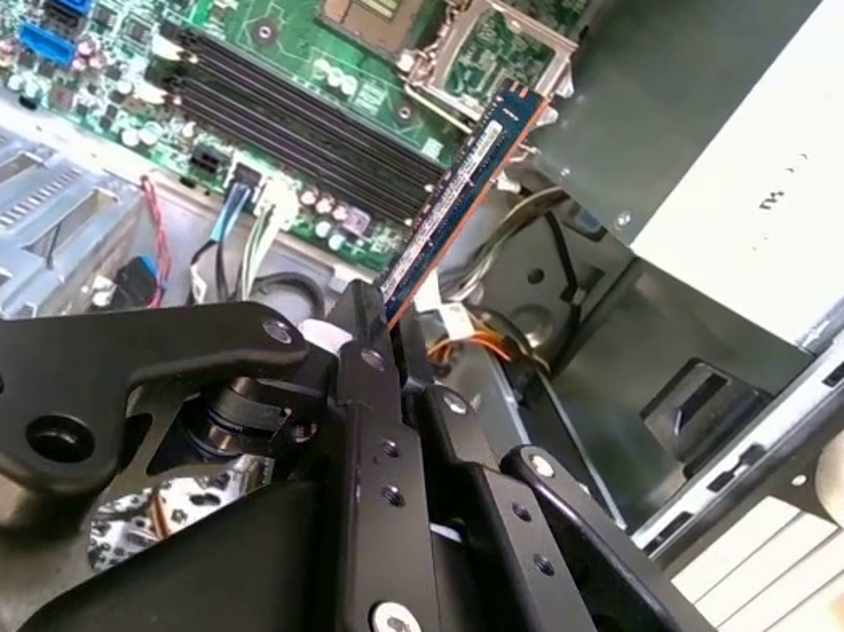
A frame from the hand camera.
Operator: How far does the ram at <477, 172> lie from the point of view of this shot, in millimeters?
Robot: Depth: 133 millimeters.
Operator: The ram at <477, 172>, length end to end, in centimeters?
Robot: I'd guess 5.4 centimeters.
